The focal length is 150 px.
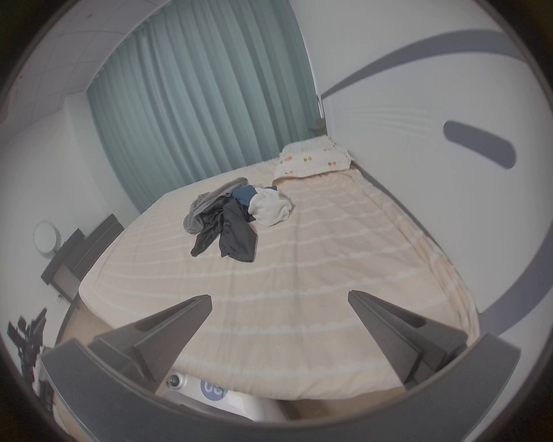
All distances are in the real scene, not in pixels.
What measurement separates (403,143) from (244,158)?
1598 mm

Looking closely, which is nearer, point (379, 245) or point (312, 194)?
point (379, 245)

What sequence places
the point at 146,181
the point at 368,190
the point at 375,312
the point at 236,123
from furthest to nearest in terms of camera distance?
1. the point at 146,181
2. the point at 236,123
3. the point at 368,190
4. the point at 375,312

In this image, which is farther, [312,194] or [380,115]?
[312,194]

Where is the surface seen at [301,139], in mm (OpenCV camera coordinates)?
(288, -924, 1533)

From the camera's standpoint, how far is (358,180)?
1.928 ft

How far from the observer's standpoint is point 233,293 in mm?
339

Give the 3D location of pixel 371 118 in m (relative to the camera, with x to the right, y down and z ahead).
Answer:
(0.344, -0.372, 0.416)

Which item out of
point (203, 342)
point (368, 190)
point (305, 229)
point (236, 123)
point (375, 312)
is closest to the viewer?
point (375, 312)

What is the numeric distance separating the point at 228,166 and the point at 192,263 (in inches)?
58.91

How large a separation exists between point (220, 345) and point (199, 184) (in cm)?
141.7

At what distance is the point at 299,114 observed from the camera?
1364mm

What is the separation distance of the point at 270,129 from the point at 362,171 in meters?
1.187

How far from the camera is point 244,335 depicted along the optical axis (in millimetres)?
250

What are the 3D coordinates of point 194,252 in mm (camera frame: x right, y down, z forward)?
(-298, 113, 499)

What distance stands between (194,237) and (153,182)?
211.9 cm

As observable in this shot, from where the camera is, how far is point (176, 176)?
179.9 centimetres

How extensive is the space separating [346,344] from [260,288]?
21.5 cm

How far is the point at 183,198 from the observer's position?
1.153m

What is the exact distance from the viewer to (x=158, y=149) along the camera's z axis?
1562mm

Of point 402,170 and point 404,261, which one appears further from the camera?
point 402,170

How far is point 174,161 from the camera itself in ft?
5.472

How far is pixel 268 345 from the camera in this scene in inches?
8.93
